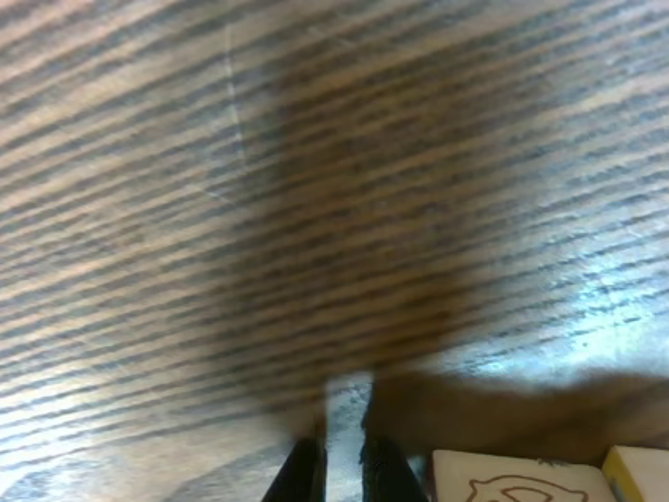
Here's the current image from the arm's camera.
Left or right: where is the red-line drawing located at 531,498 relative to the jaws?
right
